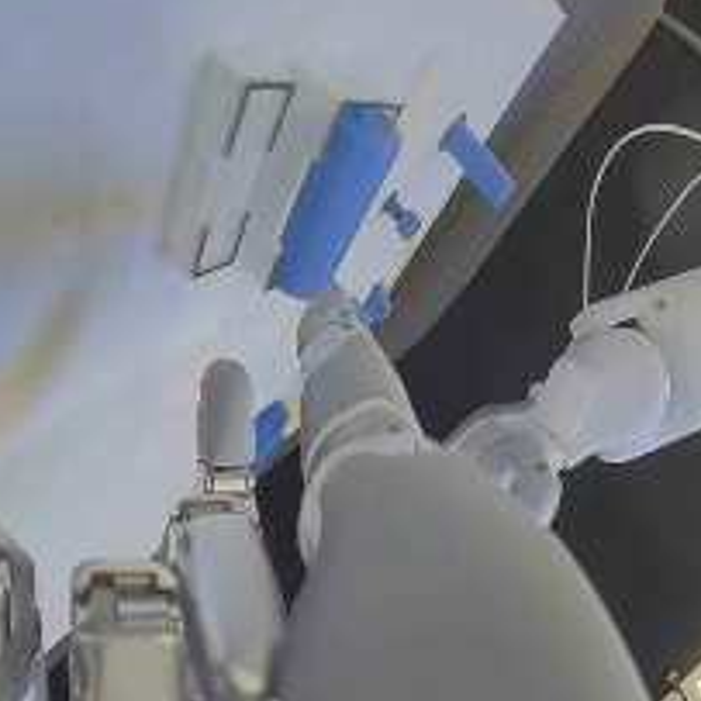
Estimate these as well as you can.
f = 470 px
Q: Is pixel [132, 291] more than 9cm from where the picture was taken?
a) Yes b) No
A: a)
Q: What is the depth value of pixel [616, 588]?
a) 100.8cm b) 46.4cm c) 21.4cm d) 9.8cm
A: a)
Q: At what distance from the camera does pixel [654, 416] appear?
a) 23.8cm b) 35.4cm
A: b)
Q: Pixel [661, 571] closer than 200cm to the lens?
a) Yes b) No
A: a)
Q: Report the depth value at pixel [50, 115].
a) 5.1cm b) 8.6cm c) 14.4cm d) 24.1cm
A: b)
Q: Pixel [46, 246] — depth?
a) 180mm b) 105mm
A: b)
